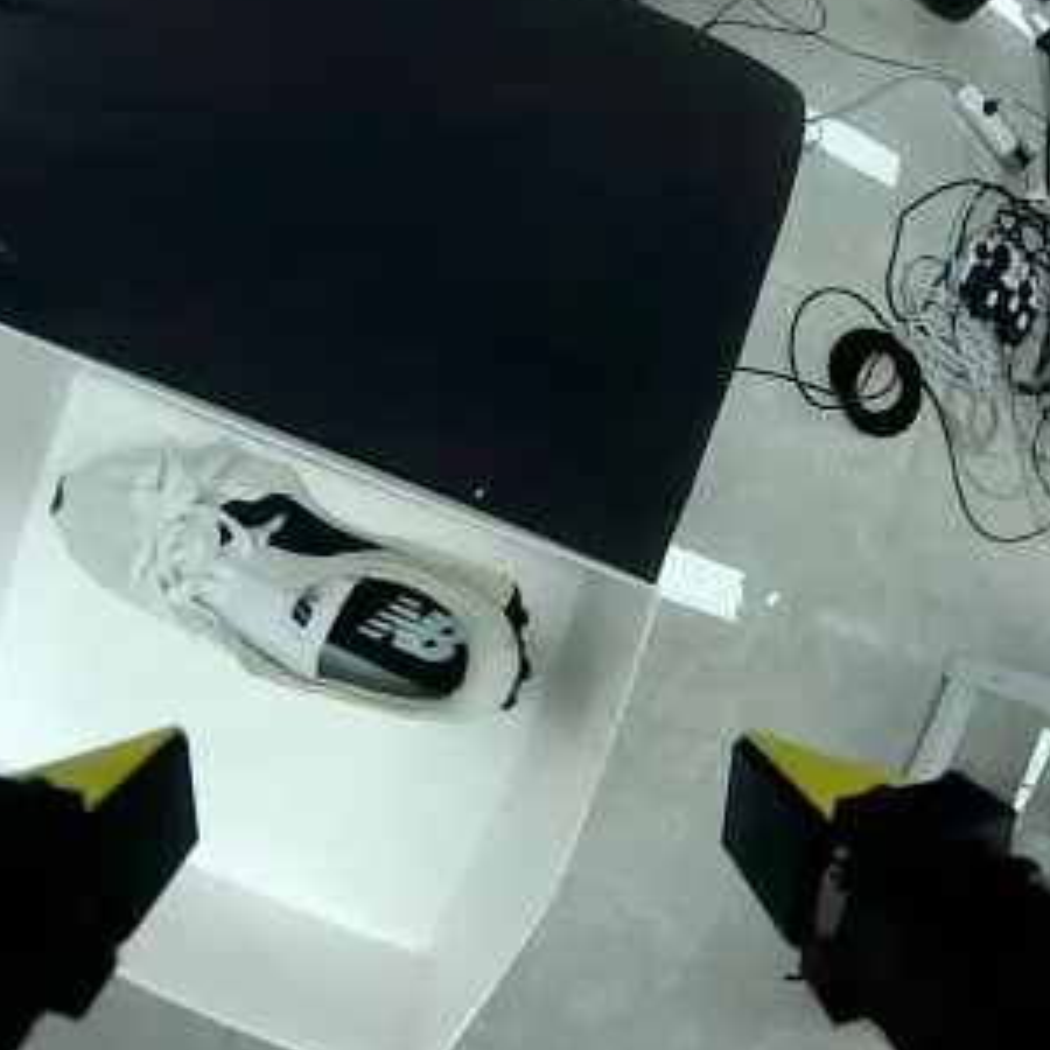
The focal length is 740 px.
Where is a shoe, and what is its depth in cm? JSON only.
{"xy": [208, 537], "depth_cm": 37.2}
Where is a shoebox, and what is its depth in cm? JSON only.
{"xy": [372, 873], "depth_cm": 44.2}
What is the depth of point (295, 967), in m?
0.379
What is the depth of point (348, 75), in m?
0.456
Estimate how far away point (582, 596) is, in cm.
43.6
